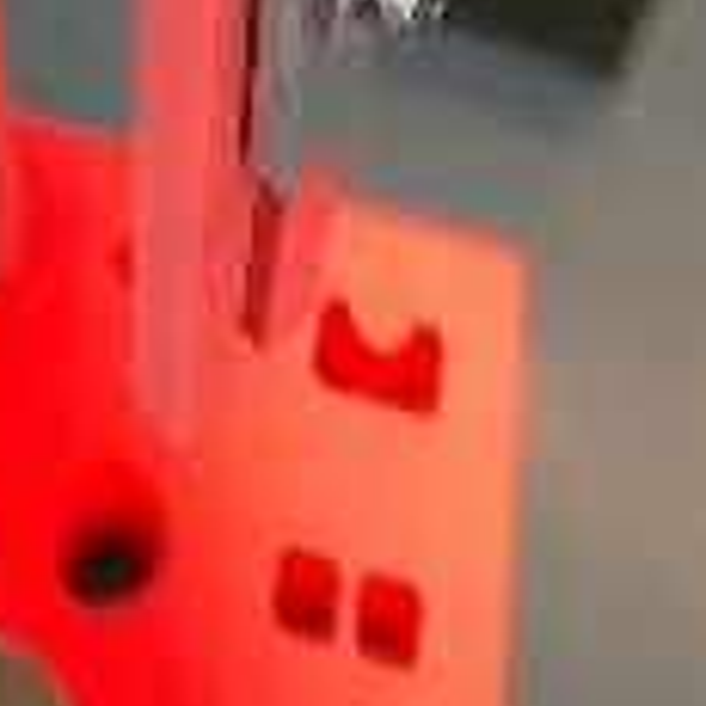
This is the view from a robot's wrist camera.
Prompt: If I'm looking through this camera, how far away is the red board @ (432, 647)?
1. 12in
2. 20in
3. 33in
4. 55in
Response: 1

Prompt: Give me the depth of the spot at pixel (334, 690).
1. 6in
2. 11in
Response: 2

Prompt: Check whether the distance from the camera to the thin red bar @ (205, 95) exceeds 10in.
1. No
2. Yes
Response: 1

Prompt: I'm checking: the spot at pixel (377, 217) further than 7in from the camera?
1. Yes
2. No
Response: 1

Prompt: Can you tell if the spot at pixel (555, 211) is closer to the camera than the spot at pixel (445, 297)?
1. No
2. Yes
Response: 1

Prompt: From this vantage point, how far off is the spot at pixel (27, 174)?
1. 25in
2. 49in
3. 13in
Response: 3

